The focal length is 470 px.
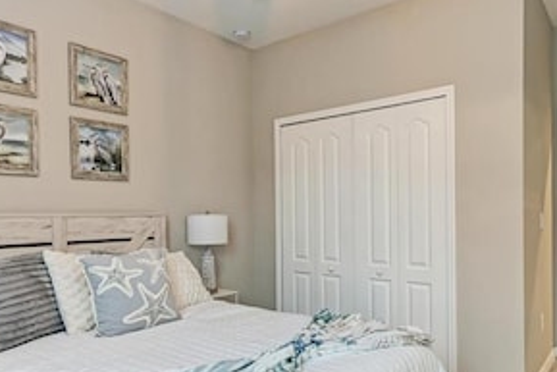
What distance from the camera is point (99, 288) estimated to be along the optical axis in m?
2.35

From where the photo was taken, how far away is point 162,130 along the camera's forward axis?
3.66 metres

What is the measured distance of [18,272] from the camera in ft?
7.53

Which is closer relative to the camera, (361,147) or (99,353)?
(99,353)

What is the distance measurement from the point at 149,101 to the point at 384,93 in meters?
1.76

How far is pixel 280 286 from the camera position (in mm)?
4154

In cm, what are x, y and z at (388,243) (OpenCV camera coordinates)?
(82, 44, 348)

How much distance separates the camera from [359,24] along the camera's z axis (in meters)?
3.75

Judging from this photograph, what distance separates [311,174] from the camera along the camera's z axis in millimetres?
3971

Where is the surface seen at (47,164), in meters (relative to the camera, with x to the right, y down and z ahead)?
(-1.44, -0.12, 2.95)

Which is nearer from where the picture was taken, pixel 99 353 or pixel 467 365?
pixel 99 353

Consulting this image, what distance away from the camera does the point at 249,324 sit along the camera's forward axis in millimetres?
2417

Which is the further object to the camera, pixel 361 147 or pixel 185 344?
pixel 361 147

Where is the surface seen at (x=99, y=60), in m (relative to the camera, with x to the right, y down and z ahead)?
(-1.21, -0.83, 3.24)

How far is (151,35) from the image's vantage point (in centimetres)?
359

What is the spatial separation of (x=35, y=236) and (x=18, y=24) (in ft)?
4.12

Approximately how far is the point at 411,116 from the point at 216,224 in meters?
1.67

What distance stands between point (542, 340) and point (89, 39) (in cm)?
381

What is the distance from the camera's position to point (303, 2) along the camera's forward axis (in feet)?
11.6

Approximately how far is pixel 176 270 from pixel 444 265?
1806 millimetres

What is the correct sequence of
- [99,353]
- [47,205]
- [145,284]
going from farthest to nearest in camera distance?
[47,205] → [145,284] → [99,353]

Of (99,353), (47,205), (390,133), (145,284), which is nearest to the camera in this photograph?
(99,353)

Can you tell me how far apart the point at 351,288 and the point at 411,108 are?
4.73 ft
